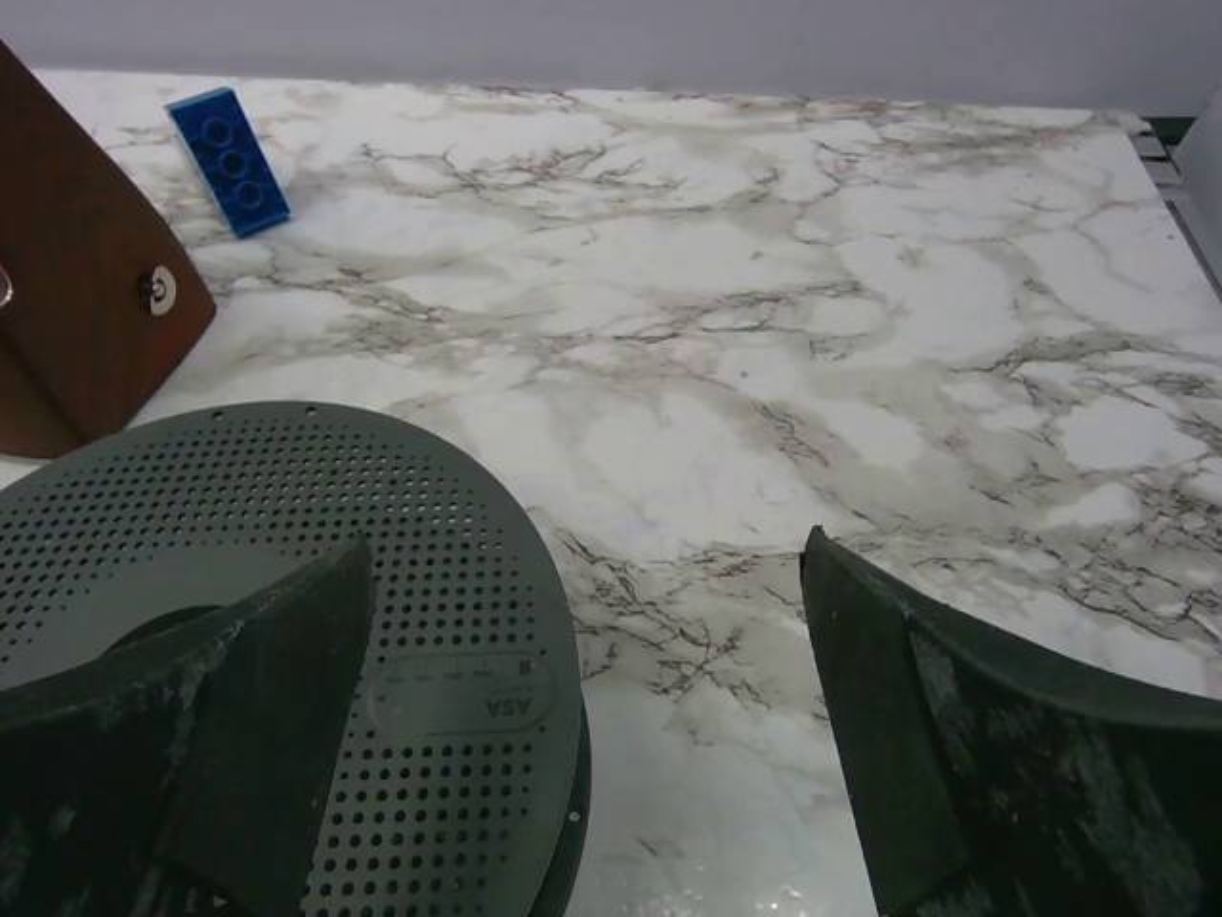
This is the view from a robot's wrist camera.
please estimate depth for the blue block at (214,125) 0.372 m
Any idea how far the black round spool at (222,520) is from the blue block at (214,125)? 0.262 m
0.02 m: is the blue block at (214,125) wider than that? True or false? true
